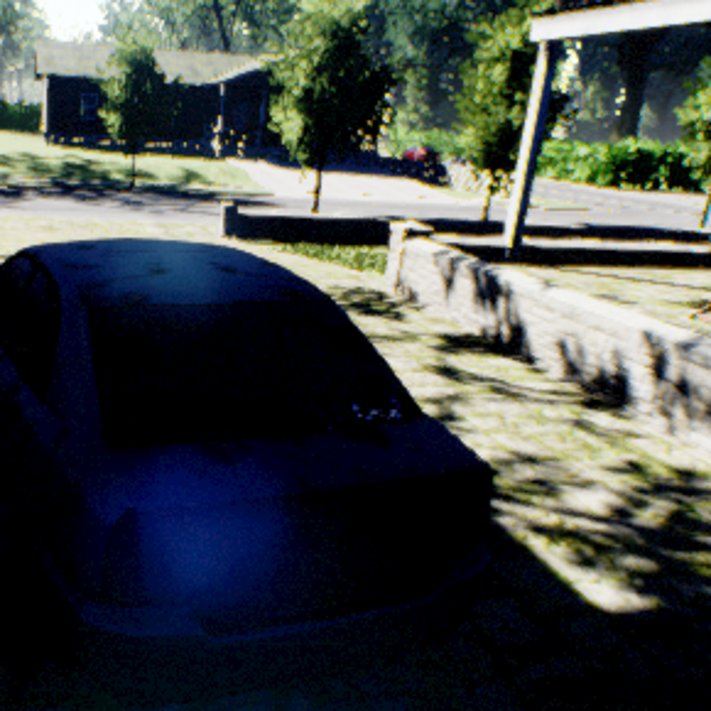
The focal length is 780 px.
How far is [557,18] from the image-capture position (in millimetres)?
11478

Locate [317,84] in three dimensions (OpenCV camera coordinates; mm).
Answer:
(-1269, -7692, 22884)

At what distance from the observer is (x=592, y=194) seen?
53.9 metres

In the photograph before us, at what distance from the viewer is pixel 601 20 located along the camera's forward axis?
10723 millimetres

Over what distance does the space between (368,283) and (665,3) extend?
5.16 meters

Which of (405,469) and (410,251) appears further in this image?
(410,251)

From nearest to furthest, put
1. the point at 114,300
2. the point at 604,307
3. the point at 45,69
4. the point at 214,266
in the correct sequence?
the point at 114,300, the point at 214,266, the point at 604,307, the point at 45,69

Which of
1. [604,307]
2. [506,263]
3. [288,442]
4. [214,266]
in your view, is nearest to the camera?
[288,442]

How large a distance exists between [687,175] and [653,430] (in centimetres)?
6200

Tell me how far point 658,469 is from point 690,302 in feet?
16.3

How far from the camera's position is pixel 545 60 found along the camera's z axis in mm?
12010

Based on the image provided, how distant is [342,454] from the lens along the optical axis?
3.09 meters

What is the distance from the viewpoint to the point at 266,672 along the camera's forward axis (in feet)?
9.46

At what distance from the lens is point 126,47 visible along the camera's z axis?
3036cm

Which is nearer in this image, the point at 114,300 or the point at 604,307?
the point at 114,300

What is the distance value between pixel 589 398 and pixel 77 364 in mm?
6146

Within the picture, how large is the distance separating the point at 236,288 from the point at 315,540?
143cm

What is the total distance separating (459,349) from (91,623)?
729 centimetres

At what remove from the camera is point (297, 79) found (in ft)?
79.6

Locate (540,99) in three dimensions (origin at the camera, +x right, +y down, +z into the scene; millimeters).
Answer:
(2465, -3634, 12170)

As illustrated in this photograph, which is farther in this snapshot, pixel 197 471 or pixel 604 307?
pixel 604 307

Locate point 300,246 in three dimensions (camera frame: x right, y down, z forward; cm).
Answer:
(-170, -305, 2224)

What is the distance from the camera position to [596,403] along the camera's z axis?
817cm
